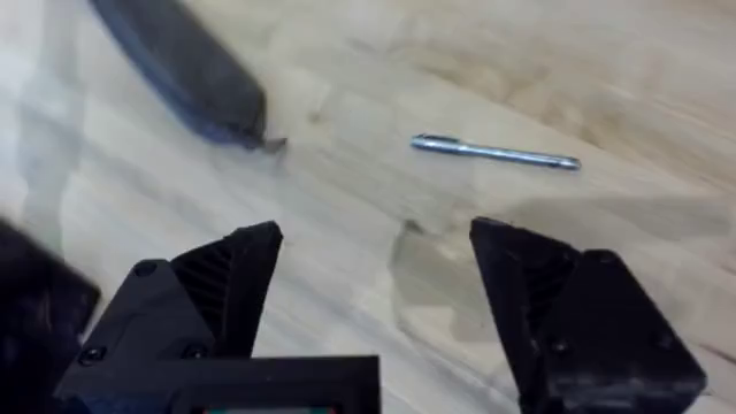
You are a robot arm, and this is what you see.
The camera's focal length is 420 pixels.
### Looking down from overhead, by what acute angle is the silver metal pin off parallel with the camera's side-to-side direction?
around 10°

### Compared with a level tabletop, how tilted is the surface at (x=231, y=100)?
around 69°

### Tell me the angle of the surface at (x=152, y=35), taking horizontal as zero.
around 62°

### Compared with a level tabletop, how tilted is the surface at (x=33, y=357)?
around 29°

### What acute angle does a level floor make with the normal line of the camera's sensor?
around 73°

